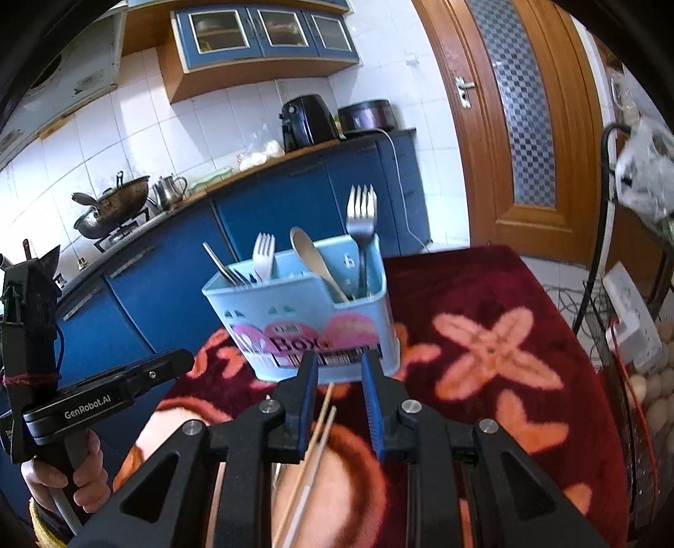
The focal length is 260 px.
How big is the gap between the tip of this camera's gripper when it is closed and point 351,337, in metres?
0.12

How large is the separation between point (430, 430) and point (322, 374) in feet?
0.74

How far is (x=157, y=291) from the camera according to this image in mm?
593

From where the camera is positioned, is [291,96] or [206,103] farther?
[291,96]

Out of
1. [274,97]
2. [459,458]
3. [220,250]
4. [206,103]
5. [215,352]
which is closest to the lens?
[459,458]

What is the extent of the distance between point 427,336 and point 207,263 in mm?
645

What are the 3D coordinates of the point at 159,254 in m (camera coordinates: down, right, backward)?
(-0.104, -0.486, -0.580)

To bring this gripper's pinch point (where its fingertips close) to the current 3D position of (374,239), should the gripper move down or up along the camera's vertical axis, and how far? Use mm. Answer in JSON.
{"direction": "up", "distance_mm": 87}

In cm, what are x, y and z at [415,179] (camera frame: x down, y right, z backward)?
(-68.6, 47.4, -140.9)

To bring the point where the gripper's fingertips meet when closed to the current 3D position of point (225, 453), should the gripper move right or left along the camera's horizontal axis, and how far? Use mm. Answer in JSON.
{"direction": "left", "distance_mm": 35}

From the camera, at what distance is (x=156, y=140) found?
805 millimetres

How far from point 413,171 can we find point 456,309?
51.56 inches

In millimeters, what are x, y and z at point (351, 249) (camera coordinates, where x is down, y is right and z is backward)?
(-44, 14, -262)

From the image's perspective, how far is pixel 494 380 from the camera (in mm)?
217

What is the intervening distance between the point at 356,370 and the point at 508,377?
0.547 feet

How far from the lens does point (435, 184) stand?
56.05 inches

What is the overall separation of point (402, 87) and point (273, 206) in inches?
45.11

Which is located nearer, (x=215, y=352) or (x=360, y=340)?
(x=360, y=340)

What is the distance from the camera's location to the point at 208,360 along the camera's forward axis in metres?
0.38

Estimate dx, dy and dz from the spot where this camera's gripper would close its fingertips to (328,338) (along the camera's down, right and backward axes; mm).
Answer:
(8, -10, -121)

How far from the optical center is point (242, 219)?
73.9 centimetres

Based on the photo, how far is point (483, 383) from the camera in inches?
8.66

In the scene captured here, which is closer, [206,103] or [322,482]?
[322,482]

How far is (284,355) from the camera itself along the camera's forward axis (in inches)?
10.92

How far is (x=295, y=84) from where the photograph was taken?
1.21 m

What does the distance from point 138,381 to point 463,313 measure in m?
0.35

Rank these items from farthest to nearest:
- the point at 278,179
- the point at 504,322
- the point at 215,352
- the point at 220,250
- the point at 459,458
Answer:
the point at 278,179
the point at 220,250
the point at 215,352
the point at 504,322
the point at 459,458
